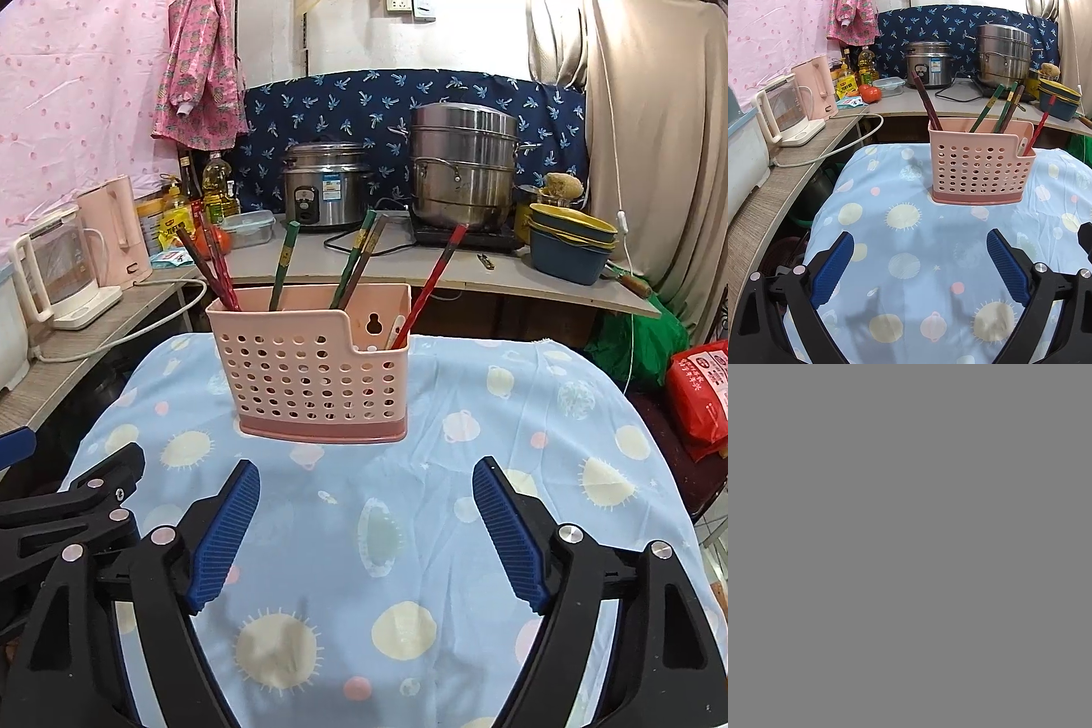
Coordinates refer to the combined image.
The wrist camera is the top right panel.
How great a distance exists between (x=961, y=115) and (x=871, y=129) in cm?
43.9

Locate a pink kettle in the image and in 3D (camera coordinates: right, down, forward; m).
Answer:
(817, 84), at (-0.321, -0.326, 0.486)

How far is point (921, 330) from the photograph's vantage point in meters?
0.175

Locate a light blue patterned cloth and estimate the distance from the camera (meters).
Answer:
[919, 254], 0.263 meters

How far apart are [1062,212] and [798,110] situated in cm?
74.1

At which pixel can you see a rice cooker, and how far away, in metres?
(929, 64), 0.724 metres

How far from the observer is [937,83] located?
796 mm

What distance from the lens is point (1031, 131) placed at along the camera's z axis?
0.846 ft

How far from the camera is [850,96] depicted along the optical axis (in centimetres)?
74.6

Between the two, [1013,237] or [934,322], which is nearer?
[934,322]

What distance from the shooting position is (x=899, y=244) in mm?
280

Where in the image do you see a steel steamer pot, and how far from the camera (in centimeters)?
(1003,55), 54.2 centimeters

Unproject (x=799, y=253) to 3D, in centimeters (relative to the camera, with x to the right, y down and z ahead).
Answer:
(-37.3, 23.8, 48.4)

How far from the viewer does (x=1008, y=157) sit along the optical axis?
0.817 feet

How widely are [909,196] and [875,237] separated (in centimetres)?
10.9

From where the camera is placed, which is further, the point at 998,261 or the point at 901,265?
the point at 901,265

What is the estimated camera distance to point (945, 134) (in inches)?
9.72

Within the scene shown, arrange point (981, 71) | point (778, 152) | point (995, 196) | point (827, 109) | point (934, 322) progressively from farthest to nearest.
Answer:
1. point (981, 71)
2. point (827, 109)
3. point (778, 152)
4. point (995, 196)
5. point (934, 322)

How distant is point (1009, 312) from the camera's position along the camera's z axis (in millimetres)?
170

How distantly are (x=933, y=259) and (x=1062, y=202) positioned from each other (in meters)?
0.305

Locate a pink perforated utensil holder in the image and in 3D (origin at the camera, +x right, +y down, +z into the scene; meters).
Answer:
(980,169), at (0.113, -0.020, 0.273)

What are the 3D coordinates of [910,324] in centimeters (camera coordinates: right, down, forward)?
(-0.2, 18.9, 18.4)

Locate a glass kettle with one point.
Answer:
[785,114]
